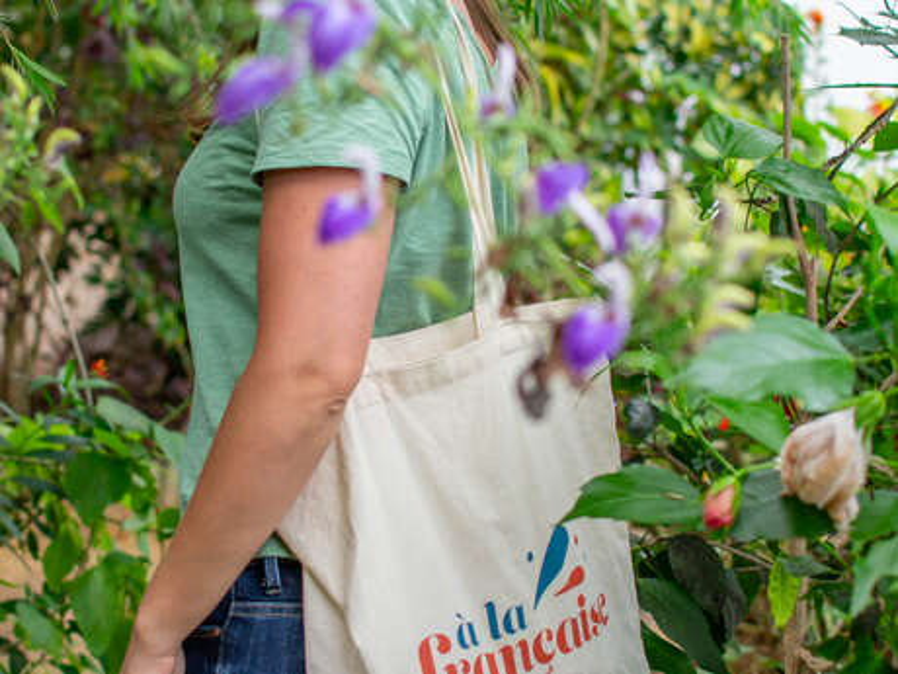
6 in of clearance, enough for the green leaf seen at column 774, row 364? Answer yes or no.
yes
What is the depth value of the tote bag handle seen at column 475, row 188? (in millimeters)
It's about 1177 mm away.
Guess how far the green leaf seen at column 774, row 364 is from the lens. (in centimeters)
It's 93.2 cm away.
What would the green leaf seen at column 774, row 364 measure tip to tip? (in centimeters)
close to 12.1 cm
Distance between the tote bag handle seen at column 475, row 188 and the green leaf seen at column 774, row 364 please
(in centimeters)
They're about 34.6 cm apart.
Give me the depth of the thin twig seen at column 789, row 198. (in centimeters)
127.3 cm from the camera.
